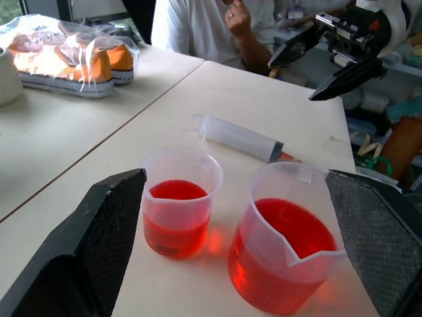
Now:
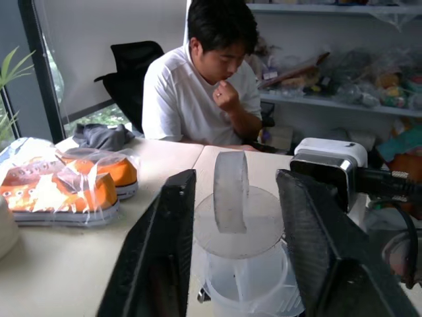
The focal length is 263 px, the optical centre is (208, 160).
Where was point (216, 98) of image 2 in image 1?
[228, 20]
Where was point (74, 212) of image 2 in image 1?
[71, 79]
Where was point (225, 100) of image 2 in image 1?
[237, 22]
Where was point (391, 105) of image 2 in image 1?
[414, 65]
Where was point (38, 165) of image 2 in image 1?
[43, 35]
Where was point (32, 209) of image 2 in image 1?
[34, 72]
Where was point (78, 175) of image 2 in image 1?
[77, 47]
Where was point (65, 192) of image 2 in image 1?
[65, 63]
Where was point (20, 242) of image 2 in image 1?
[23, 96]
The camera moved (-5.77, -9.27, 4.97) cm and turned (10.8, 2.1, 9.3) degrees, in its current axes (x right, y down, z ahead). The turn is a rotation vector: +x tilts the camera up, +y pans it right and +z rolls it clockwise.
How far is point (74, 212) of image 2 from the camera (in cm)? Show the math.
In image 1: (71, 79)
Lens distortion: small
Without the rotation = (71, 79) rotated by (-10.8, -2.1, -9.3) degrees = (56, 153)
Disparity in y = 153 - 212 = -59 px
Pixels from centre = 153 - 160 = -7 px
Depth = (focal length * move down - pixels from centre * move ahead) / disparity = (263 * (-9.27) - (-7) * 4.97) / (-59) = (-2438.01 - (-34.79)) / (-59) = -2403.22 / (-59) = 40.7 cm
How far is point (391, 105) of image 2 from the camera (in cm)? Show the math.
In image 1: (414, 65)
Lens distortion: too large to triangulate
Depth ~ 140.6 cm
